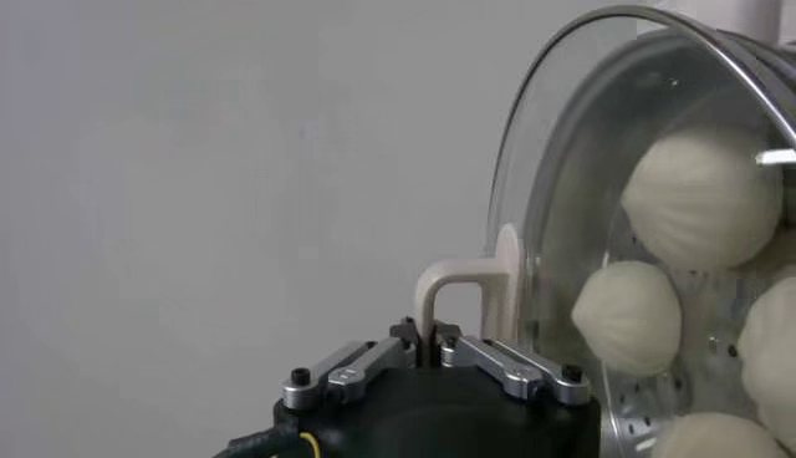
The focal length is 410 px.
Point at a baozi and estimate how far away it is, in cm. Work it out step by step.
Pixel: (626, 313)
Opposite edges: (626, 261), (626, 372)
Span in pixels = 372 − 261 = 111 px
Real span ≈ 7.7 cm
Depth = focal length × real span ÷ span in pixels = 410 × 7.7 ÷ 111 = 28.4 cm
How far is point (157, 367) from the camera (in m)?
0.550
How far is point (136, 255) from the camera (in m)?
0.535
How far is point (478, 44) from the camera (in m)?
0.486
